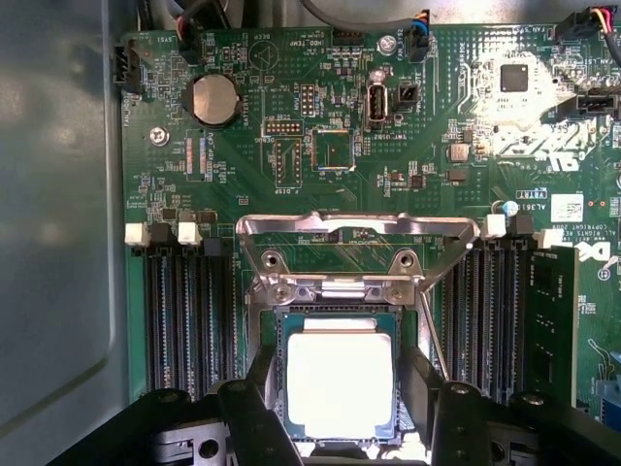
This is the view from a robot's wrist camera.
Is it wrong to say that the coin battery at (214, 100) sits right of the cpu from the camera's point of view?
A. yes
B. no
A. yes
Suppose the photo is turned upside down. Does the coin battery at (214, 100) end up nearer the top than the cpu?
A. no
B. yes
A. no
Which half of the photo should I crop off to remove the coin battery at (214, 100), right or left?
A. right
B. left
B. left
